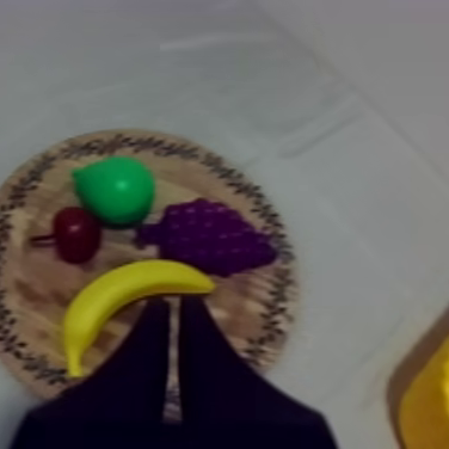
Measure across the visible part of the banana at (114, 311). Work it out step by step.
Physical size ≈ 12.3 cm
Edge pixels: (64, 346), (184, 264)
Apparent size = √((184 - 64)² + (346 - 264)²) = 145 px
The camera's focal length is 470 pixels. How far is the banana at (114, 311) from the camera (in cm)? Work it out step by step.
Depth = focal length · physical size / apparent size = 470 · 12.3 / 145 = 39.9 cm
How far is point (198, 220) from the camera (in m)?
0.406
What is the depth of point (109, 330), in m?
0.388
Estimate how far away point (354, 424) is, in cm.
38.6
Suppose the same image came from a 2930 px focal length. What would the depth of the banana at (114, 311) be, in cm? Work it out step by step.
Depth = focal length · physical size / apparent size = 2930 · 12.3 / 145 = 248.5 cm
